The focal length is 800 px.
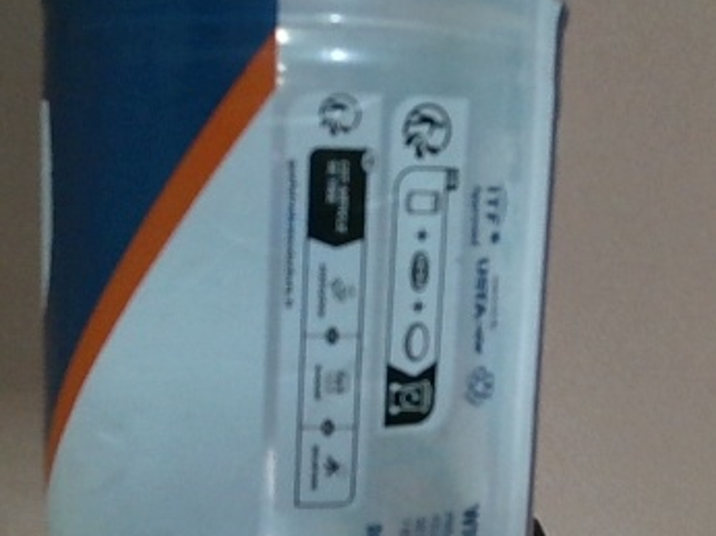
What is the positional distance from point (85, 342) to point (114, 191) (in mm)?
19

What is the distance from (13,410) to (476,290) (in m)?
0.119

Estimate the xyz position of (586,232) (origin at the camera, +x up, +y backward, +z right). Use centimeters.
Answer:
(0.8, -18.5, 5.3)

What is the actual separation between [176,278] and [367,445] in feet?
0.100

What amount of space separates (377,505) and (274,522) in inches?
0.50

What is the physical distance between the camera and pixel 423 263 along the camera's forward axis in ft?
0.321

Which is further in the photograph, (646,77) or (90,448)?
(646,77)

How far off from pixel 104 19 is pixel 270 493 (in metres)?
0.060

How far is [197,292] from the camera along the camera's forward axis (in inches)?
3.71

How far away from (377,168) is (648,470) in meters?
0.132

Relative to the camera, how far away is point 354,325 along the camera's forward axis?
0.314ft

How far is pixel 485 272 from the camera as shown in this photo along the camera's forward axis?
0.102 meters

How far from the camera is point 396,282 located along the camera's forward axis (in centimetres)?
9.7

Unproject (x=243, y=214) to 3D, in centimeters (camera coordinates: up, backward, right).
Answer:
(0.6, -9.3, -1.3)

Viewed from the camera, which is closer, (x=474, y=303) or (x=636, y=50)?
(x=474, y=303)

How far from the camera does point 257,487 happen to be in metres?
0.096

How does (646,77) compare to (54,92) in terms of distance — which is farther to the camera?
(646,77)

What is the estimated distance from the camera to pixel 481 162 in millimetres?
100

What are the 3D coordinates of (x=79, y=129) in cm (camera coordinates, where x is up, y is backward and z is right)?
(1.7, -9.8, -3.4)

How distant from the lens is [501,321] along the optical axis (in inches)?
4.12

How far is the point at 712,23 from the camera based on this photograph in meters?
0.183
